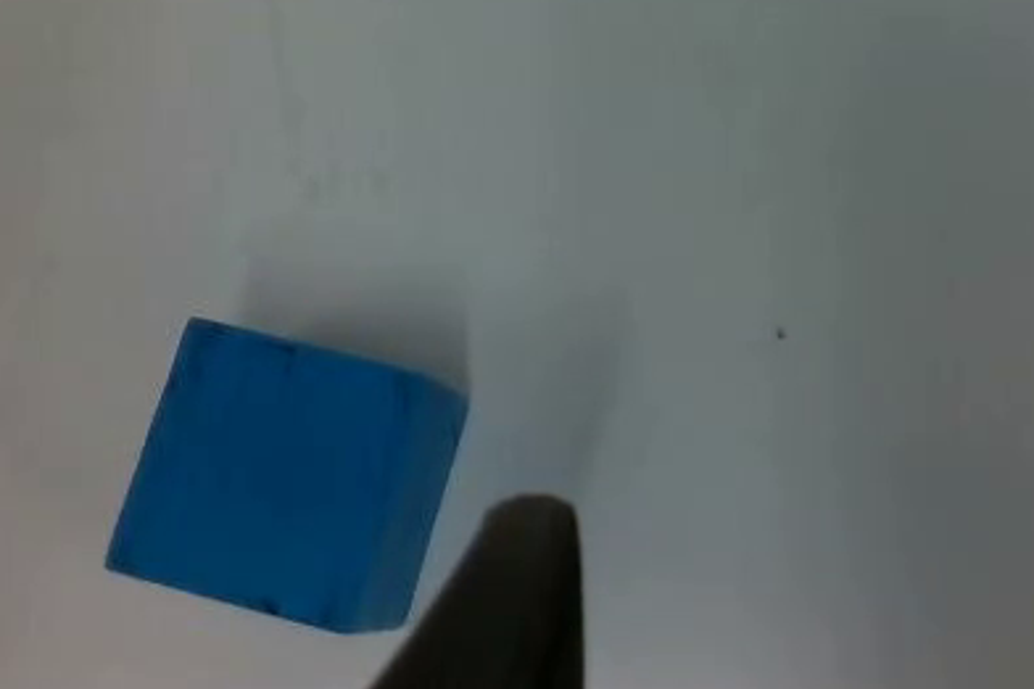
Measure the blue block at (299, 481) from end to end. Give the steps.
Physical size ≈ 6.0 cm
Edges: (149, 438), (433, 520)
Size in pixels = √((433 - 149)² + (520 - 438)²) = 296 px
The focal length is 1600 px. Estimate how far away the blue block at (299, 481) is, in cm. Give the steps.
Distance from the camera = focal length × physical size / size in pixels = 1600 × 6.0 / 296 = 32.4 cm
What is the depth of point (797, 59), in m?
0.364
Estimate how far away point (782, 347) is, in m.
0.346
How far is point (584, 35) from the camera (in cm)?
37.0
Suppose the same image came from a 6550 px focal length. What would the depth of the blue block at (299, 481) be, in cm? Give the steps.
Distance from the camera = focal length × physical size / size in pixels = 6550 × 6.0 / 296 = 132.8 cm
